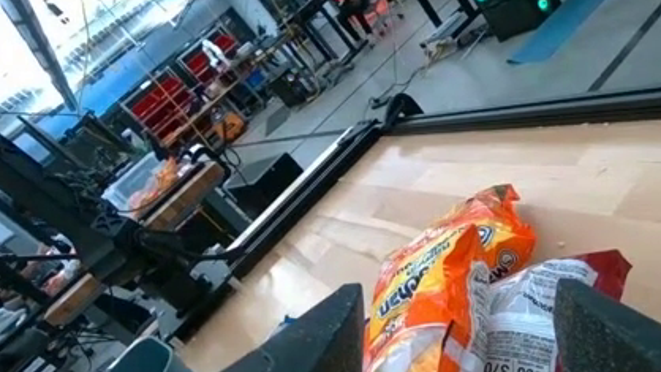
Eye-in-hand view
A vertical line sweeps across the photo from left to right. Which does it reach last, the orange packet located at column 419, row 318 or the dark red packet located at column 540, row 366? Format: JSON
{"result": "the dark red packet"}
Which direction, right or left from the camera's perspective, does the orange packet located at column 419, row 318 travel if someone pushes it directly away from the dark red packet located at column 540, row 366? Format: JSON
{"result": "left"}
